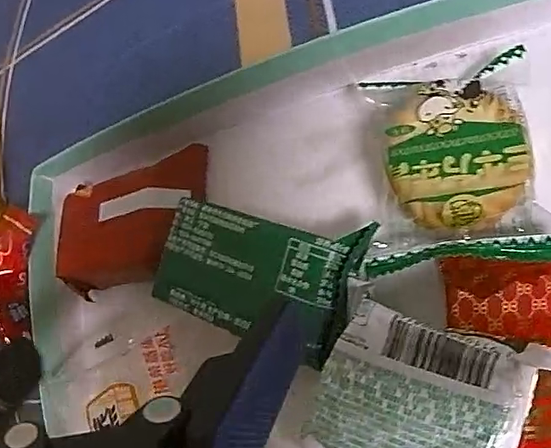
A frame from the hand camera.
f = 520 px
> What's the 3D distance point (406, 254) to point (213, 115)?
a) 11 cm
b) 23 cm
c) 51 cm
a) 11 cm
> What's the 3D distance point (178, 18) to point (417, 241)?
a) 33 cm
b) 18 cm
b) 18 cm
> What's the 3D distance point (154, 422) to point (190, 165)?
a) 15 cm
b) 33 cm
a) 15 cm
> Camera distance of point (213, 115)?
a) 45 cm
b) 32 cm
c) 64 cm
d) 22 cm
d) 22 cm
